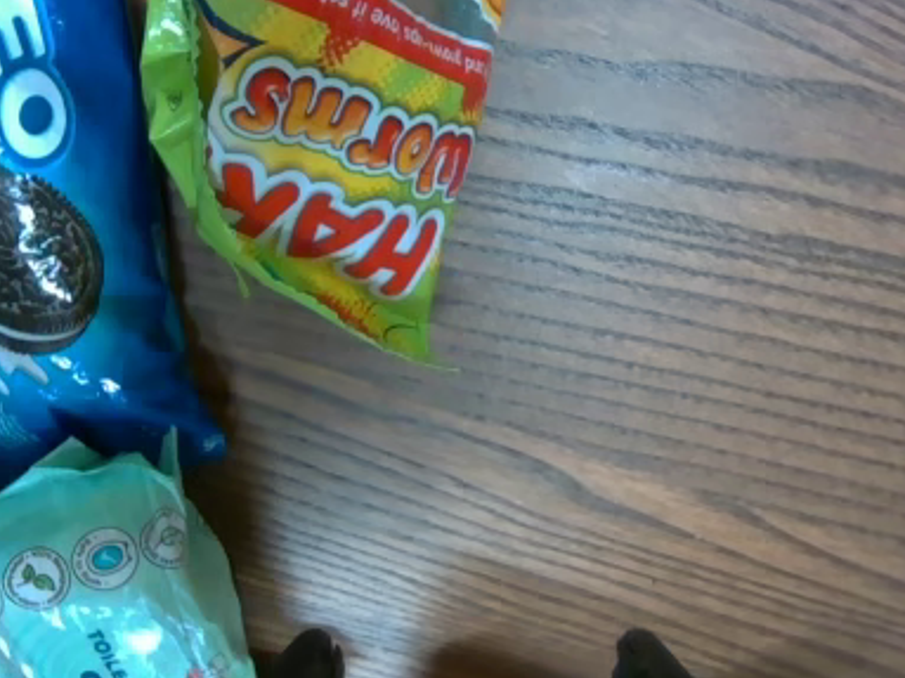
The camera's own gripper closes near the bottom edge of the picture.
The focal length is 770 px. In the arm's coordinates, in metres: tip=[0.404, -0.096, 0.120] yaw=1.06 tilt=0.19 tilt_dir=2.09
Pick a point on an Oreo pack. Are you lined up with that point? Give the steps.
Oreo pack: pixel (15, 41)
Going straight down, the gripper lands at: (420, 388)
Error right in the picture ≈ -0.081 m
Error up in the picture ≈ 0.083 m
Picture right, in the arm's axes = (cos(yaw), sin(yaw)) = (cos(1.06), sin(1.06)) = (0.489, 0.872)
Picture up, in the arm's axes = (-sin(yaw), cos(yaw)) = (-0.872, 0.489)
Move = error right × picture right + error up × picture up = -0.081 × (0.489, 0.872) + 0.083 × (-0.872, 0.489) = (-0.112, -0.030) m
New position = tip + move = (0.404, -0.096) + (-0.112, -0.030) = (0.292, -0.126) m
Length of the move = √((-0.112)² + (-0.030)²) = 0.116 m
Lined up (within 0.02 m)? 0.116 ≥ 0.02, so no
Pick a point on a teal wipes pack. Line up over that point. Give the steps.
Teal wipes pack: pixel (81, 561)
Going straight down, the gripper lands at: (420, 388)
Error right in the picture ≈ -0.079 m
Error up in the picture ≈ -0.027 m
Picture right, in the arm's axes = (cos(yaw), sin(yaw)) = (cos(1.06), sin(1.06)) = (0.489, 0.872)
Picture up, in the arm's axes = (-sin(yaw), cos(yaw)) = (-0.872, 0.489)
Move = error right × picture right + error up × picture up = -0.079 × (0.489, 0.872) + (-0.027) × (-0.872, 0.489) = (-0.015, -0.082) m
New position = tip + move = (0.404, -0.096) + (-0.015, -0.082) = (0.389, -0.178) m
Length of the move = √((-0.015)² + (-0.082)²) = 0.083 m
Already lined up (within 0.02 m)? 0.083 ≥ 0.02, so no
